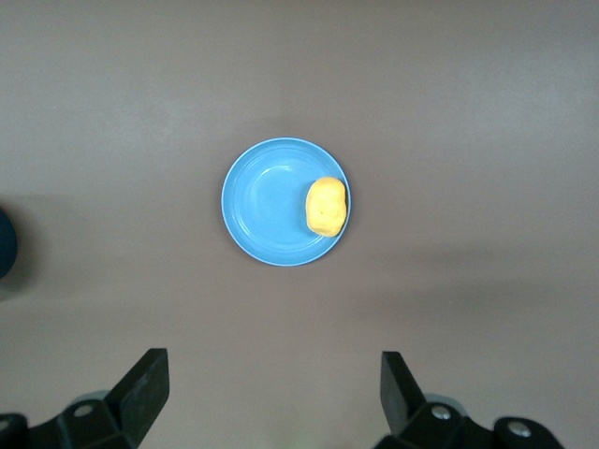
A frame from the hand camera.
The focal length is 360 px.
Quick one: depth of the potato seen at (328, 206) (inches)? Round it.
21
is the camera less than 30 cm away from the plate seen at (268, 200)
No
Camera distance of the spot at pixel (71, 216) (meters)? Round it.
0.59
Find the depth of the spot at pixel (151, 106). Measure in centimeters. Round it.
56
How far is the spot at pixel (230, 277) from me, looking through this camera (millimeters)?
603
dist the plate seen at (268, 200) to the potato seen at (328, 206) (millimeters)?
104
